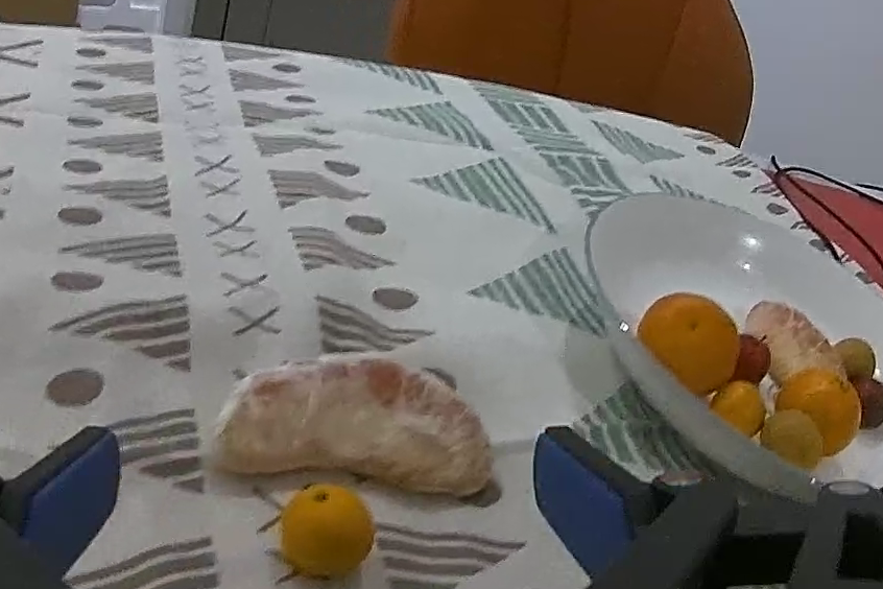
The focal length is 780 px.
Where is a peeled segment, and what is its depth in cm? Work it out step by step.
Position in the image: (371, 416)
Opposite edges: (223, 406), (484, 432)
Span in the image = sqrt((484 - 223)**2 + (432 - 406)**2) = 262 px
Physical span ~ 8.3 cm
Depth = focal length * physical span / span in the image = 780 * 8.3 / 262 = 24.7 cm
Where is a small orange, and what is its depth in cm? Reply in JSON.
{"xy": [690, 331], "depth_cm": 27.4}
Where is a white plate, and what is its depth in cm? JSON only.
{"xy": [649, 246], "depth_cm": 34.8}
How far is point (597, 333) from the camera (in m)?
0.322
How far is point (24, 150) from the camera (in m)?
0.342
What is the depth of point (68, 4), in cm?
154.2
